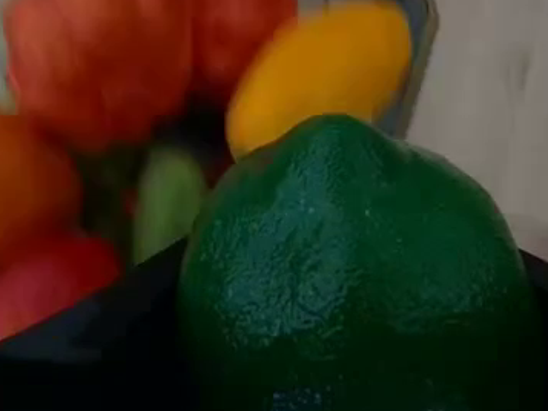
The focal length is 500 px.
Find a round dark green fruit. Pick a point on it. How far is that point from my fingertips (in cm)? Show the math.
Where the fingertips would meet: at (347, 262), depth ≈ 11.0 cm
Round dark green fruit: at (352, 284), depth ≈ 6.9 cm
Forward = object depth - fingertip depth = 6.9 - 11.0 = -4.1 cm
Right of the fingertips ≈ -0.3 cm
Down from the fingertips ≈ -0.4 cm
Total distance = √(forward² + right² + down²) = √((-4.1)² + (-0.3)² + (-0.4)²) = 4.1 cm
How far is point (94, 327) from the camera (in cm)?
6.5
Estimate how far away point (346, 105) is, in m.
0.20
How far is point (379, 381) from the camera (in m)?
0.07
